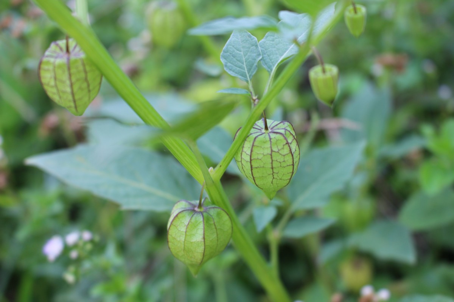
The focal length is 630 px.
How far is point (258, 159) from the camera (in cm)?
19.8
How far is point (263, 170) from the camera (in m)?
0.20
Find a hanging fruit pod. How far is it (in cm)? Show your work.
Location: (269, 156)
Opposite edges: (266, 195), (274, 121)
Size in the image = sqrt((274 - 266)^2 + (195 - 121)^2) = 74 px
Real size ≈ 2.4 cm
Distance = focal length * real size / size in the image = 630 * 2.4 / 74 = 20.4 cm
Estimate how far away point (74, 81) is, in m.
0.21
